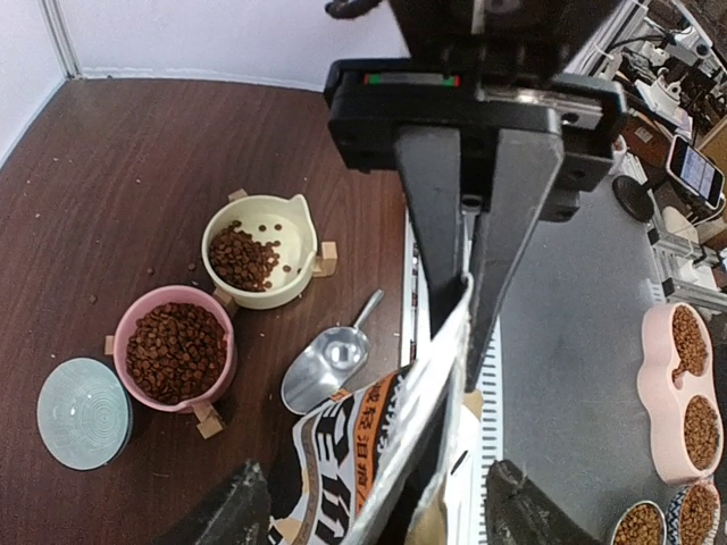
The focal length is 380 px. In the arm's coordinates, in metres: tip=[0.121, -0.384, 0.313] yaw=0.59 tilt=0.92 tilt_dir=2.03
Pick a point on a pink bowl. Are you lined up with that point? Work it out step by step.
Pink bowl: at (170, 294)
Spot straight below the gripper: (377, 482)
Error right in the picture ≈ -0.173 m
Error up in the picture ≈ 0.160 m
Picture right, in the arm's axes = (cos(yaw), sin(yaw)) = (cos(0.59), sin(0.59)) = (0.831, 0.556)
Picture up, in the arm's axes = (-sin(yaw), cos(yaw)) = (-0.556, 0.831)
Move = error right × picture right + error up × picture up = -0.173 × (0.831, 0.556) + 0.160 × (-0.556, 0.831) = (-0.233, 0.037) m
Goal = tip + move = (0.121, -0.384) + (-0.233, 0.037) = (-0.112, -0.347) m
Distance to move = √((-0.233)² + 0.037²) = 0.236 m
Lined up (within 0.02 m)? 0.236 ≥ 0.02, so no
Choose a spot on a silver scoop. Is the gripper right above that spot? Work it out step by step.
Silver scoop: at (336, 352)
Spot straight below the gripper: (377, 482)
Error right in the picture ≈ 0.005 m (measured in the arm's xy plane; from this camera angle, the point appears left of the landing spot)
Error up in the picture ≈ 0.123 m
Picture right, in the arm's axes = (cos(yaw), sin(yaw)) = (cos(0.59), sin(0.59)) = (0.831, 0.556)
Picture up, in the arm's axes = (-sin(yaw), cos(yaw)) = (-0.556, 0.831)
Move = error right × picture right + error up × picture up = 0.005 × (0.831, 0.556) + 0.123 × (-0.556, 0.831) = (-0.064, 0.105) m
Goal = tip + move = (0.121, -0.384) + (-0.064, 0.105) = (0.057, -0.279) m
Distance to move = √((-0.064)² + 0.105²) = 0.123 m
Lined up (within 0.02 m)? 0.123 ≥ 0.02, so no
